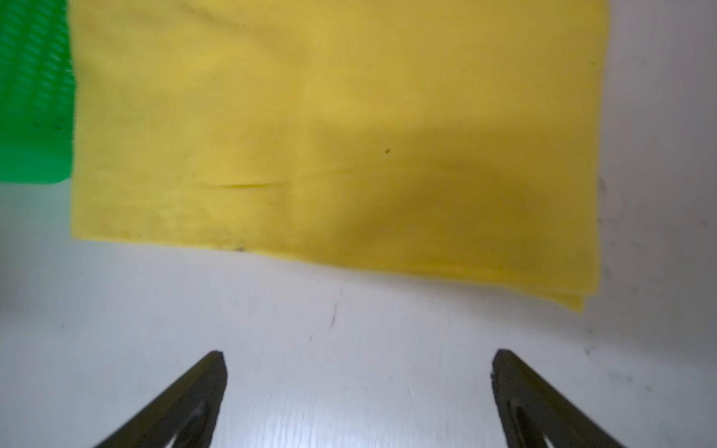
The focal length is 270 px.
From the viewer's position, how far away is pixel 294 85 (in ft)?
0.53

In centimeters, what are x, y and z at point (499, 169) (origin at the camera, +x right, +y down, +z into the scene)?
(7.2, -2.6, 13.8)

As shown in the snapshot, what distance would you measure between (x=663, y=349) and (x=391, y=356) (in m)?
0.13

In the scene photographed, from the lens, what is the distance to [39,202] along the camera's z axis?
9.55 inches

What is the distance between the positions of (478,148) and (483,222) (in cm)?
3.6

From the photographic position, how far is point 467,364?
146mm

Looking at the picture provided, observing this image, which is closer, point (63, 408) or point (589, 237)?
point (589, 237)

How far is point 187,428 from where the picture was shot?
0.268 ft

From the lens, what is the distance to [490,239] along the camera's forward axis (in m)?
0.14

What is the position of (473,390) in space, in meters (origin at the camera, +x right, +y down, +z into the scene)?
(0.060, 0.081, 0.143)

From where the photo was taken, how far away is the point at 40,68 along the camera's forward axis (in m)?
0.19

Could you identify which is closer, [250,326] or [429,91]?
[429,91]

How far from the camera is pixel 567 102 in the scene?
5.39 inches

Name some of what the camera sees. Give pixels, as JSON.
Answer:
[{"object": "green perforated basket", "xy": [15, 83]}]

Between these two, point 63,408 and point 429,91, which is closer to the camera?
point 429,91

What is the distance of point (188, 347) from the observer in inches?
7.33

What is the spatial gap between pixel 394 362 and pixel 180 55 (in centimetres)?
22.7

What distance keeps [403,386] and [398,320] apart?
0.105ft
